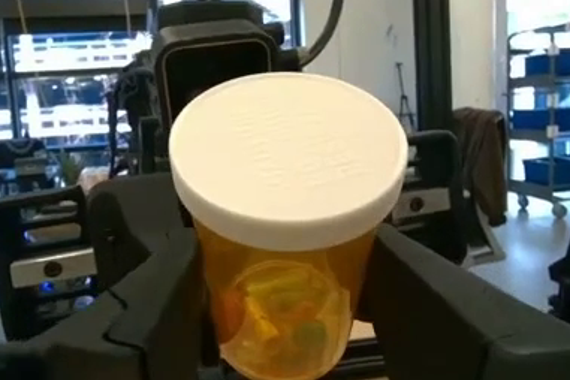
Jaw opening for the large orange medicine bottle? Roughly is fine. Tell me briefly.
The physical width of the large orange medicine bottle comes out to 36 mm.
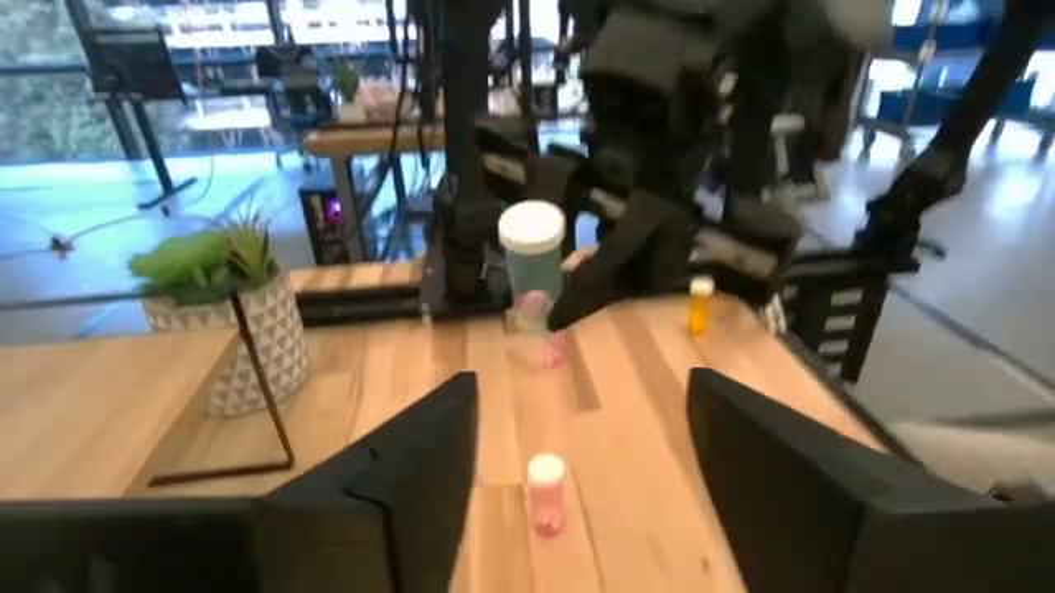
Jaw opening for the white cap seen at 533,219? Roughly is fine. Tell me briefly.
The physical width of the white cap seen at 533,219 comes out to 27 mm.
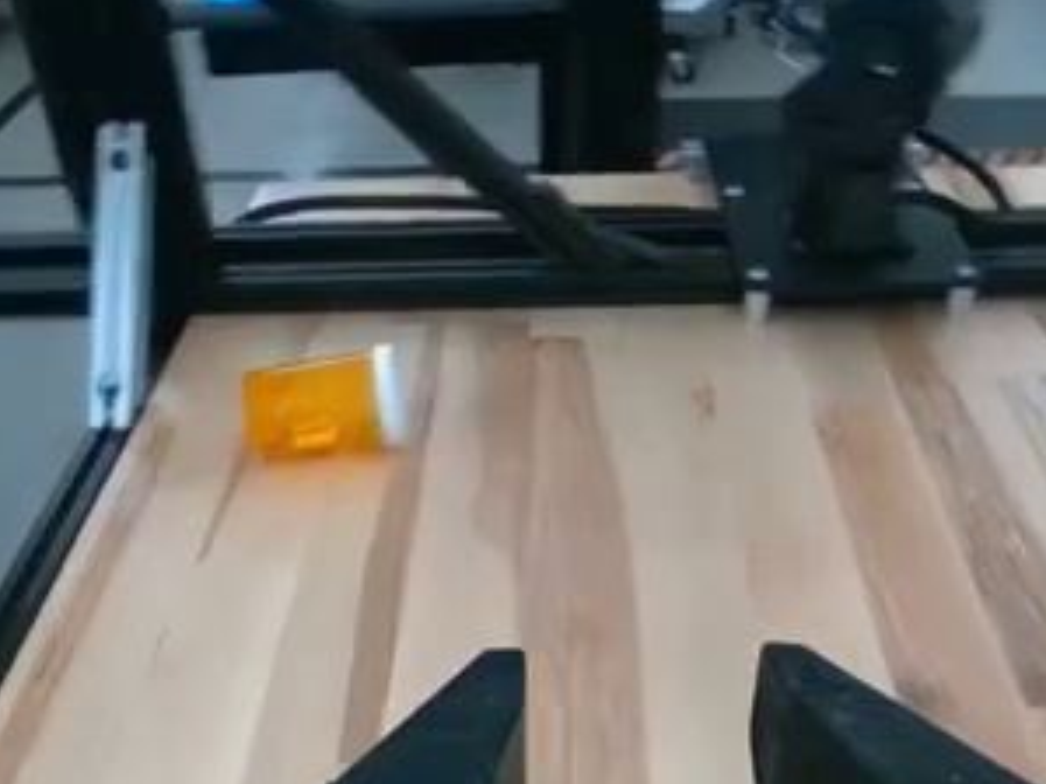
Jaw opening for the small orange bottle? Roughly is fine. Tell me briefly.
The physical width of the small orange bottle comes out to 42 mm.
